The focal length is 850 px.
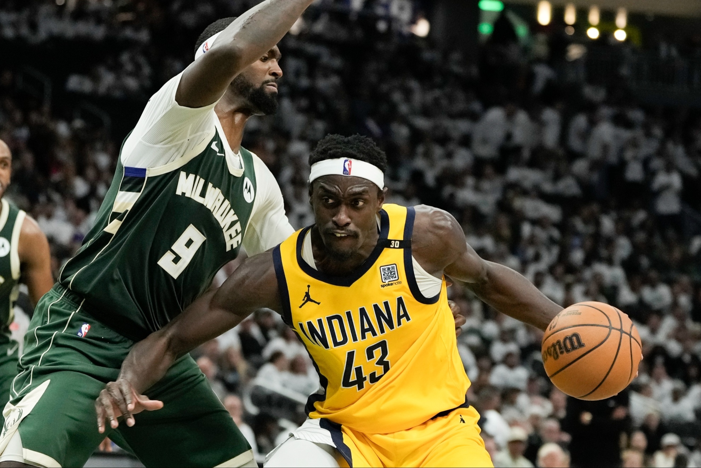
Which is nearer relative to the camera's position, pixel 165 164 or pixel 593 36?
pixel 165 164

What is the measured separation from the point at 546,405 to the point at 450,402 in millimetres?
7124

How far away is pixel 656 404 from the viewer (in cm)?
1118

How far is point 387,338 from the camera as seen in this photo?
3.47m

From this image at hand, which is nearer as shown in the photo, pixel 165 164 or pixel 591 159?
pixel 165 164

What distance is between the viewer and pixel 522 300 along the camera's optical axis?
3.86 metres

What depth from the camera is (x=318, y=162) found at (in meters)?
3.51

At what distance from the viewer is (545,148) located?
17500mm

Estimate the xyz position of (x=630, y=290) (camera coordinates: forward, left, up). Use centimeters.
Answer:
(1474, -484, -98)

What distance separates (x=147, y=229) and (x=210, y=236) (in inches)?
11.1

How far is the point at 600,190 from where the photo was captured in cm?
1742

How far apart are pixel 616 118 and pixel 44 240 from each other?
51.8 ft

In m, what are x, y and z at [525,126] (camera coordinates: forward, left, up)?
(17.72, -3.63, 2.23)

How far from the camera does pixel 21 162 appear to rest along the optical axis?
11984 millimetres

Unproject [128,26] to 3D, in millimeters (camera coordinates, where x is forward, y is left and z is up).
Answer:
(16281, 4230, 3956)

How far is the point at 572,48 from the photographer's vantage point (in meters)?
22.0

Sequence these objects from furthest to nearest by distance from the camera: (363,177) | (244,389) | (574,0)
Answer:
(574,0) > (244,389) > (363,177)

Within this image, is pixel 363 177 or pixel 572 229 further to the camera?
pixel 572 229

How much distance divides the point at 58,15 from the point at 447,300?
14.1 meters

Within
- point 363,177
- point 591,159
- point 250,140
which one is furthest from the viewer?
point 591,159

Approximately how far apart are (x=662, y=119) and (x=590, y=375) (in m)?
16.9

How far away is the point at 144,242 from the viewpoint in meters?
3.53

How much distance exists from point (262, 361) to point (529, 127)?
993 centimetres
